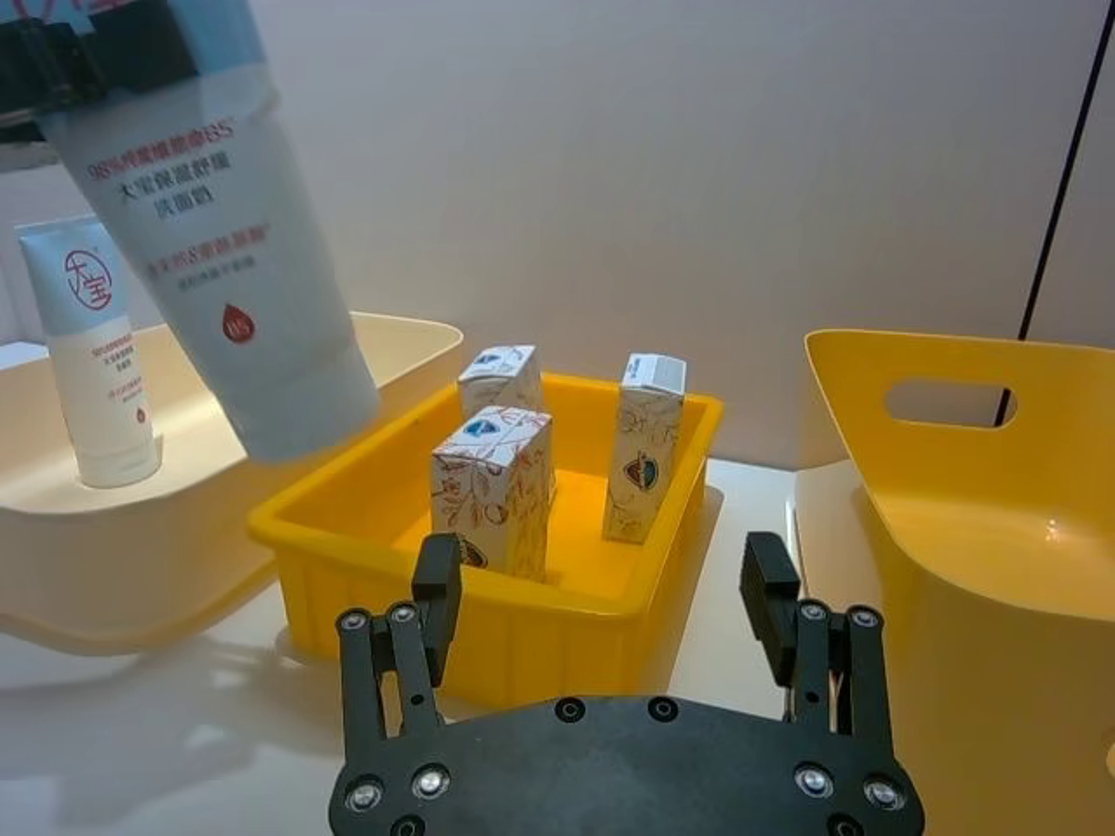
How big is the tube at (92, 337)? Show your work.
Actual size: about 17.4 cm
Edges: (63, 221), (130, 482)
Apparent size = sqrt((130 - 63)^2 + (482 - 221)^2) = 269 px
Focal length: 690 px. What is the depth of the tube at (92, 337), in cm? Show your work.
Depth = focal length * actual size / apparent size = 690 * 17.4 / 269 = 44.6 cm
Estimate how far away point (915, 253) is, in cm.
43.4
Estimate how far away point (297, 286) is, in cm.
20.8
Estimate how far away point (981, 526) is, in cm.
44.0
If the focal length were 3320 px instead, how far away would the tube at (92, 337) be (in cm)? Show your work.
Depth = focal length * actual size / apparent size = 3320 * 17.4 / 269 = 214.8 cm
